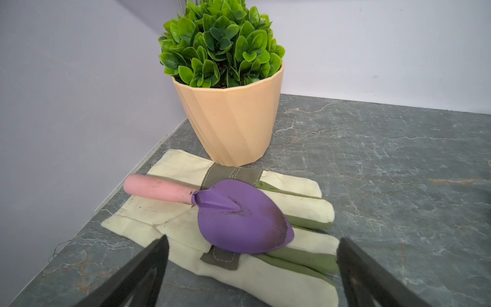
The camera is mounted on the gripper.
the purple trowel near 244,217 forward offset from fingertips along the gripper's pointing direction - 2.7 inches
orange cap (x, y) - not in view
